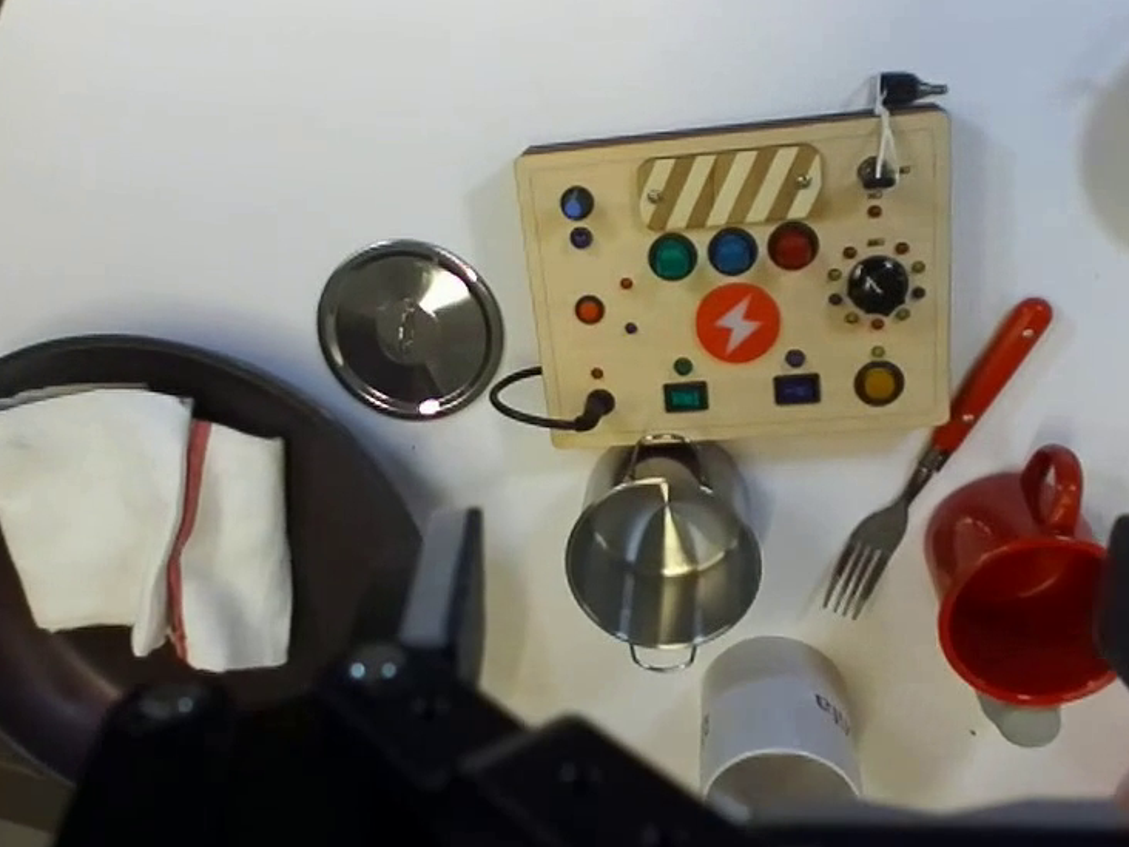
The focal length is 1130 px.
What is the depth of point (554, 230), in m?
0.53
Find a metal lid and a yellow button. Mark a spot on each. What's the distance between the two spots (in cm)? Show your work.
Metal lid: at (412, 329), depth ≈ 59.3 cm
Yellow button: at (878, 380), depth ≈ 52.9 cm
Difference across the image ≈ 22.9 cm
Depth difference = 59.3 - 52.9 = 6.4 cm
Total distance = sqrt(difference across the image^2 + depth difference^2) = sqrt(22.9^2 + 6.4^2) = 23.8 cm
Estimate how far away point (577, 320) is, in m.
0.54
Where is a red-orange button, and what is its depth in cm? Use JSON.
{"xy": [796, 244], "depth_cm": 51.0}
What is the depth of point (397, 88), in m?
0.55
